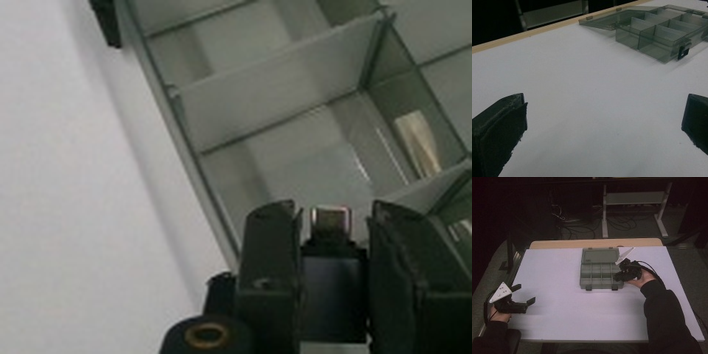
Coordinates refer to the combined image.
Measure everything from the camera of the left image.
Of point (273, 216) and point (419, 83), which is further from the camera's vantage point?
point (419, 83)

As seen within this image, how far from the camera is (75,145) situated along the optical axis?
7.50 inches

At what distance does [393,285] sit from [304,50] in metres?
0.089

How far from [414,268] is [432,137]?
0.087m

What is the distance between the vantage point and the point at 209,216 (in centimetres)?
17.7

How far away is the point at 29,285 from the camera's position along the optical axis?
174mm

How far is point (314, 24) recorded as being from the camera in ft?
0.655

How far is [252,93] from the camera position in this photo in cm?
16.3

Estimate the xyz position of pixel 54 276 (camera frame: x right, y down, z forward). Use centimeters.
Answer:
(-5.5, 3.1, 17.5)

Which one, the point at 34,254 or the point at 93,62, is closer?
the point at 34,254

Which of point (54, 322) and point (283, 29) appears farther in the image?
point (283, 29)

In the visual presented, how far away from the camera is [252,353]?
0.218 feet

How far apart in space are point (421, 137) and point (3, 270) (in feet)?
0.438

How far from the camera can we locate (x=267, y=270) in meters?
0.079

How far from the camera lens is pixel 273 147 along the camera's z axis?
0.185 meters

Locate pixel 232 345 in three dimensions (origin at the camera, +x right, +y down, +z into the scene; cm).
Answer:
(0.0, 2.0, 6.7)

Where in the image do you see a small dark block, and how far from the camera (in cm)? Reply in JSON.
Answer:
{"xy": [332, 291], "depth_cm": 9.1}
